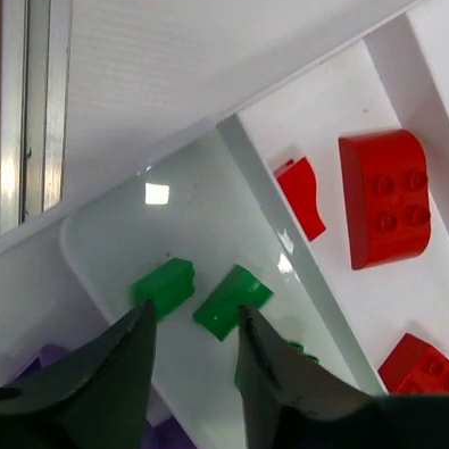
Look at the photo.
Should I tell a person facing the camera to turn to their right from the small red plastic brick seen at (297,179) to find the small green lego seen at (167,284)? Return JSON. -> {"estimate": "yes"}
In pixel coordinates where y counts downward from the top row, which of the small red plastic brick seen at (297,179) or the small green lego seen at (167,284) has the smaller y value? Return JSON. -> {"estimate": "the small red plastic brick"}
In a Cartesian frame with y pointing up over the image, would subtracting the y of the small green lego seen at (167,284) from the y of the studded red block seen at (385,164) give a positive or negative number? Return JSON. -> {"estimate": "positive"}
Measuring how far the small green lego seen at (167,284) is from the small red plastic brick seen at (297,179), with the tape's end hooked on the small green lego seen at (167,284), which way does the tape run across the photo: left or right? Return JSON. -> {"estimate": "right"}
